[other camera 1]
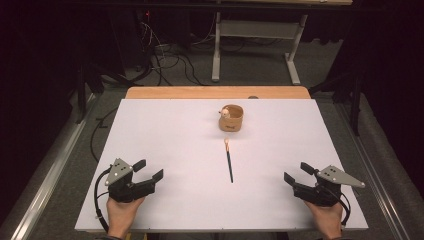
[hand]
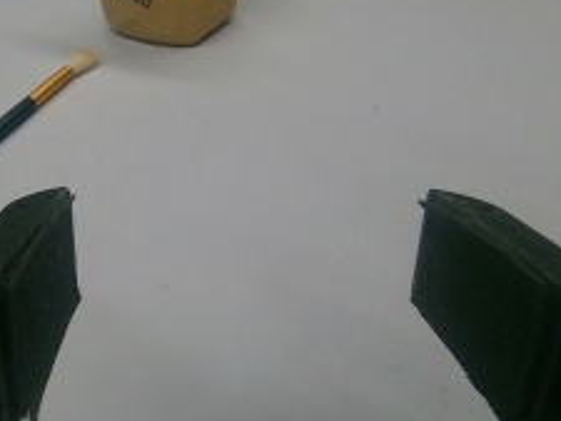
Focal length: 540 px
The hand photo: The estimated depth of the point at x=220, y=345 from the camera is 7 in.
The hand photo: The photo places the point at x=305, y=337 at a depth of 7 in.
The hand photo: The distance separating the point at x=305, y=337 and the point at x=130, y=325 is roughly 2 in.
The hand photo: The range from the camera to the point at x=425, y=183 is 9 in.
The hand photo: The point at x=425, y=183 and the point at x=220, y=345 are 4 in apart.
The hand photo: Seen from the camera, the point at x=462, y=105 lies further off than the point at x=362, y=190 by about 2 in.
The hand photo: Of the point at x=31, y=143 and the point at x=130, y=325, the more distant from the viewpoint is the point at x=31, y=143.
